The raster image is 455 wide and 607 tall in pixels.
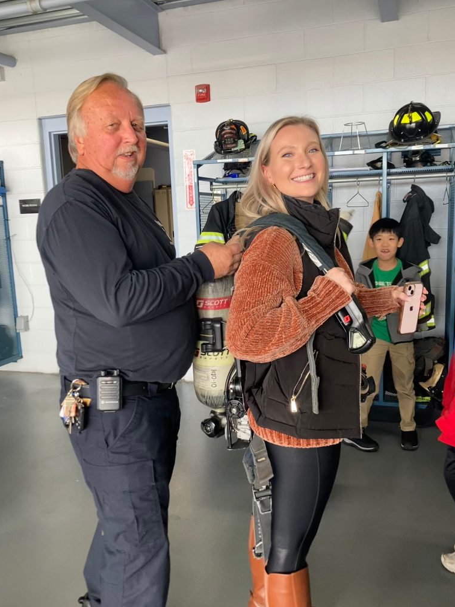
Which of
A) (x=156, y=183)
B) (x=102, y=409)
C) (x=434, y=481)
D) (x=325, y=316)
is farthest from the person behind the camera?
(x=156, y=183)

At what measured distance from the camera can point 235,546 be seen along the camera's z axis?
2.57 meters

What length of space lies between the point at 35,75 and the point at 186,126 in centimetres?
174

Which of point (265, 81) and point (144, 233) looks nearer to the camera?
point (144, 233)

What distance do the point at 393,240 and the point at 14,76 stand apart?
4.22m

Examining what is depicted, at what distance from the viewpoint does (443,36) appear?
398 cm

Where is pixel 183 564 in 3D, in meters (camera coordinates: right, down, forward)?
(-0.21, 1.25, 2.44)

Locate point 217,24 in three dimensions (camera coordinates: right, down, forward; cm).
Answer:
(-9, -249, 454)

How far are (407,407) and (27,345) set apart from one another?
414 cm

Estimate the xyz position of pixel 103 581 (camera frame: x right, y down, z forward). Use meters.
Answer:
(-0.41, 0.92, 1.68)

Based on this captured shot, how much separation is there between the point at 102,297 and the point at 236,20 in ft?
12.9

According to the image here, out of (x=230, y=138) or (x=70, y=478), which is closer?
(x=70, y=478)

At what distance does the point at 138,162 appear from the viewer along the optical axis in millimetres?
1764

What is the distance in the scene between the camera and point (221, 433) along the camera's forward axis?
2.11 metres

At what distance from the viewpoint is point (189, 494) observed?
3.06m

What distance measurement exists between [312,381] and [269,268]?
33 centimetres

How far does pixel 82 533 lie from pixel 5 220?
12.7 ft

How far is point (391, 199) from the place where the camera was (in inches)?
170

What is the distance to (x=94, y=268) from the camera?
1454 millimetres

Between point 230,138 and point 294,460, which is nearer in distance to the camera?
point 294,460

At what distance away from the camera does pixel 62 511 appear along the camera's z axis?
2930 millimetres

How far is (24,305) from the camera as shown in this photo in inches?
225

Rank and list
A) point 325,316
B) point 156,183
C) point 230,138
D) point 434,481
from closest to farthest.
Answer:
point 325,316 < point 434,481 < point 230,138 < point 156,183
